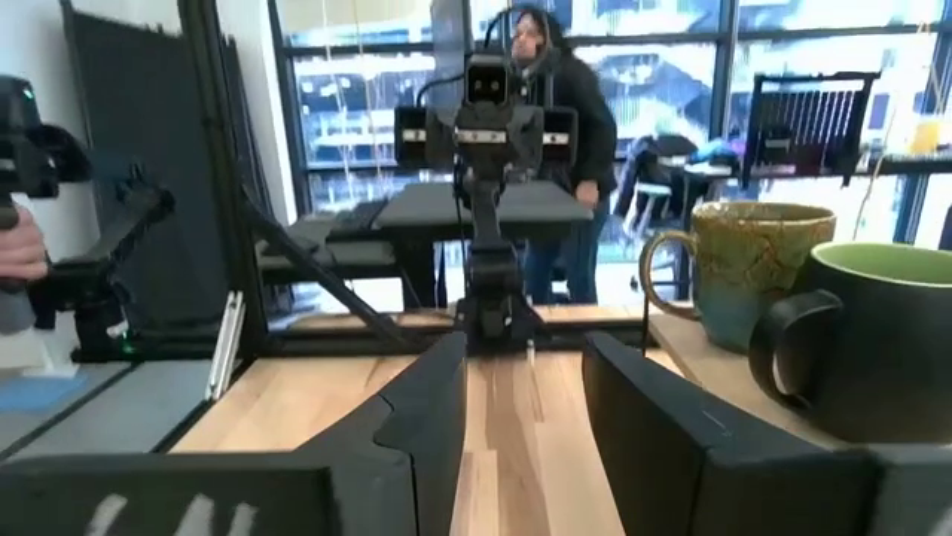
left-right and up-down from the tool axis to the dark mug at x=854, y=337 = 189 millimeters to the right, then 70 millimeters down
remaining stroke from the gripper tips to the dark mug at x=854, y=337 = 133 millimeters
